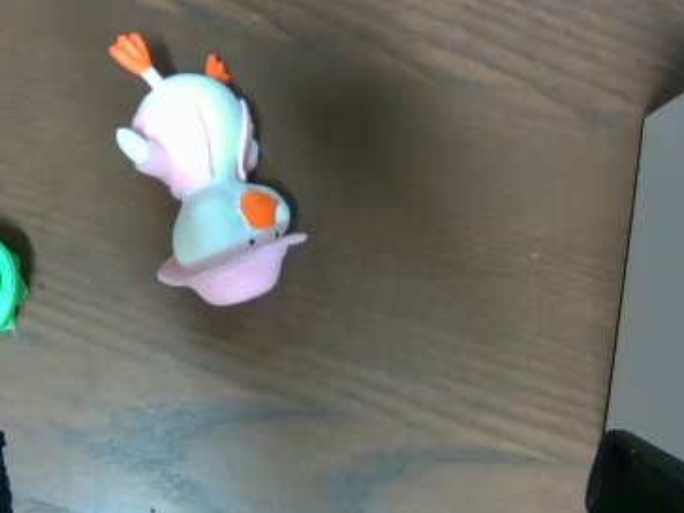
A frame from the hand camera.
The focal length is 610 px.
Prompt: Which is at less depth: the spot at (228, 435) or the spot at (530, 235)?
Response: It's the spot at (228, 435).

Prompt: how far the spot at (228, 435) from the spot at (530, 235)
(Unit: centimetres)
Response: That's roughly 18.3 cm.

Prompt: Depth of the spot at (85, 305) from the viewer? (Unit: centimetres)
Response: Somewhere near 27.9 cm.

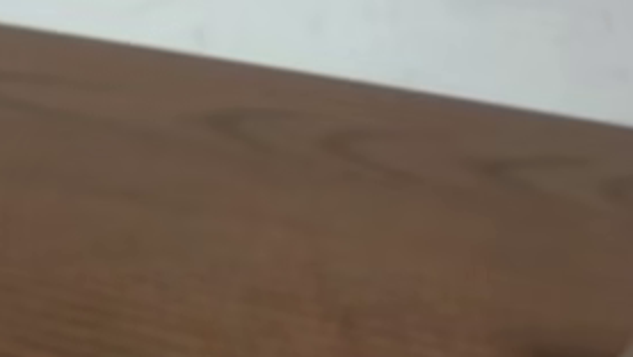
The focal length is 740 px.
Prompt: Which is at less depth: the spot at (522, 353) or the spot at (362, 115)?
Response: It's the spot at (522, 353).

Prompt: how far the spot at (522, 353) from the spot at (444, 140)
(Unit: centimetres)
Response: That's roughly 20.6 cm.

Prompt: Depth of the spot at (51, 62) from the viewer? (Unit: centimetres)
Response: Somewhere near 55.6 cm.

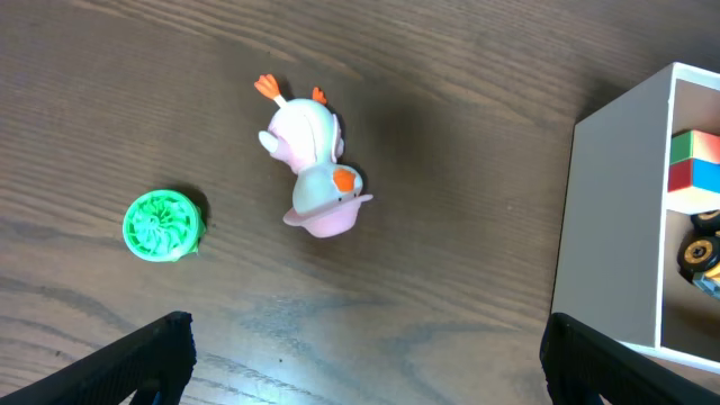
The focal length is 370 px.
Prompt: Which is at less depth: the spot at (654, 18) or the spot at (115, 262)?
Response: It's the spot at (115, 262).

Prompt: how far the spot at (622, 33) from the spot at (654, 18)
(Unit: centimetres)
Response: That's roughly 4.3 cm.

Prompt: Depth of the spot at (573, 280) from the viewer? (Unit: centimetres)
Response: Somewhere near 27.7 cm.

